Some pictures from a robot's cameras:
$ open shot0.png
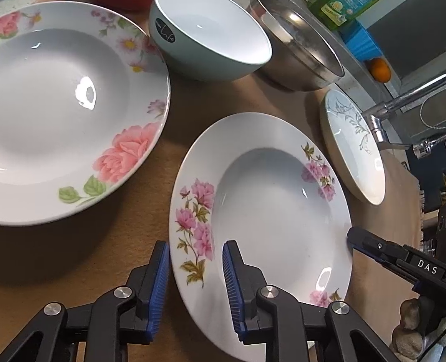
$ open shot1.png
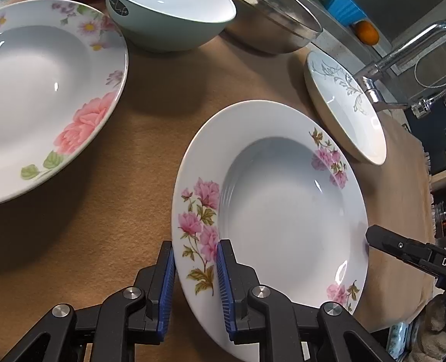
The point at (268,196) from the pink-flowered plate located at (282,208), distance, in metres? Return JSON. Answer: {"result_m": 0.016}
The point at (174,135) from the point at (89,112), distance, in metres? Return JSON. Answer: {"result_m": 0.065}
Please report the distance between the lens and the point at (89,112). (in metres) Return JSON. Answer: {"result_m": 0.114}
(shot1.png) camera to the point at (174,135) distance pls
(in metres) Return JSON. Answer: {"result_m": 0.164}
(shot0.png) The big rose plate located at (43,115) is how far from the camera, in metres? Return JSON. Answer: {"result_m": 0.120}
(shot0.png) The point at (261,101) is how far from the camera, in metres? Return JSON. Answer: {"result_m": 0.242}
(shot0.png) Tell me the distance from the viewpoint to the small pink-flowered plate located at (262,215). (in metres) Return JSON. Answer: {"result_m": 0.191}
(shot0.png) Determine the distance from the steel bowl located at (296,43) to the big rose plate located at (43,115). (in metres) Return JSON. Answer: {"result_m": 0.223}
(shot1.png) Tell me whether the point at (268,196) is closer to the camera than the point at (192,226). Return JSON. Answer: {"result": false}
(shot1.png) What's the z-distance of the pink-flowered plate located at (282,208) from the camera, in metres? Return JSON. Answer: {"result_m": 0.183}
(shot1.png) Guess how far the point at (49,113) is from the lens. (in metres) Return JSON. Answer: {"result_m": 0.118}
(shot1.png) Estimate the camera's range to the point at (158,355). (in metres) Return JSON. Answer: {"result_m": 0.112}
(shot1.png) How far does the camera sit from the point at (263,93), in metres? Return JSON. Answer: {"result_m": 0.226}
